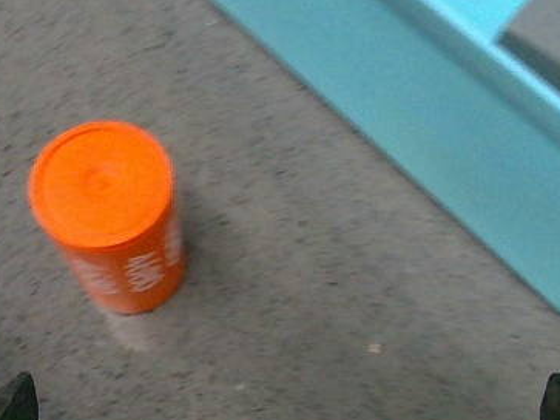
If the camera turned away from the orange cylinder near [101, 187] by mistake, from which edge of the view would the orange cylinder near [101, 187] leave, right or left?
left
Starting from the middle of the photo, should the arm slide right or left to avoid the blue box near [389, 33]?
left
